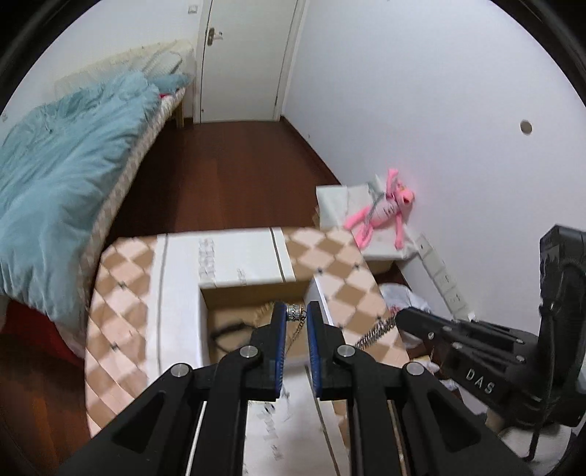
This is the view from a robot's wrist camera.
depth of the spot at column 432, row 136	66.5 cm
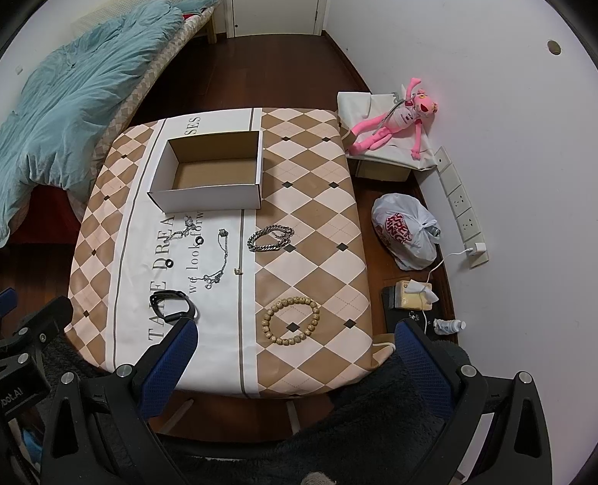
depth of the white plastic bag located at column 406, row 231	69.5 cm
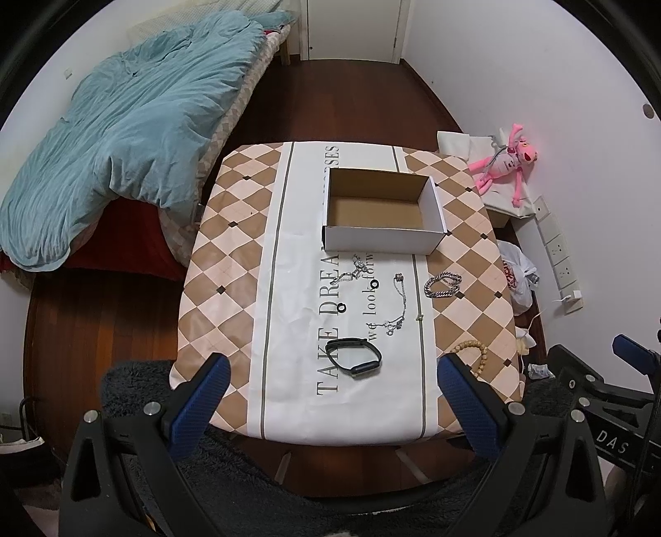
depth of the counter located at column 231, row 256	39.5 cm
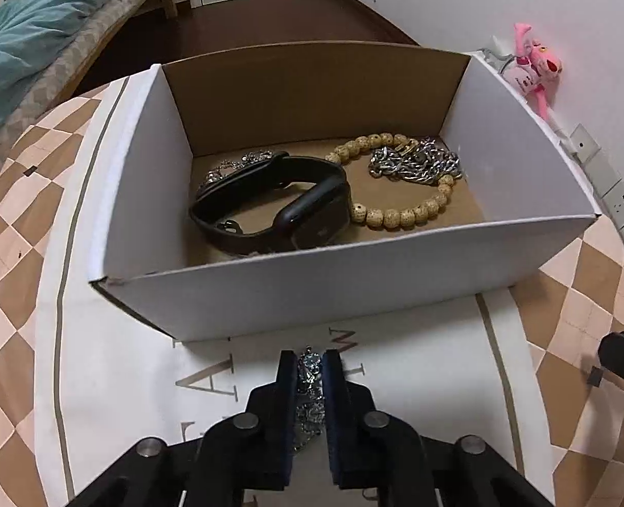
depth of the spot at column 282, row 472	6.1 cm
